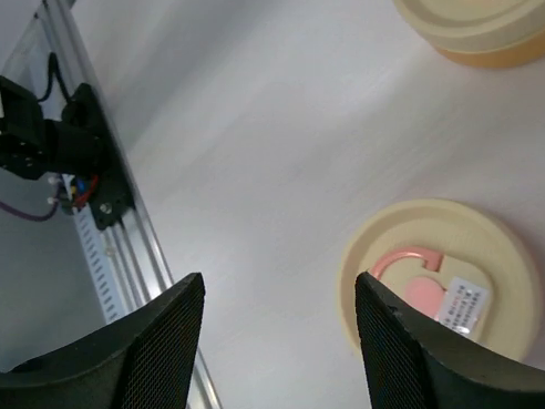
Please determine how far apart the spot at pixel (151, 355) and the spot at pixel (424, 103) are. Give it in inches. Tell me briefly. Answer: Around 11.2 in.
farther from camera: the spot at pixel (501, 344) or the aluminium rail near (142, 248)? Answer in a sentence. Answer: The more distant is the aluminium rail near (142, 248).
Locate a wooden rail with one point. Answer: No wooden rail in view, so I can't say.
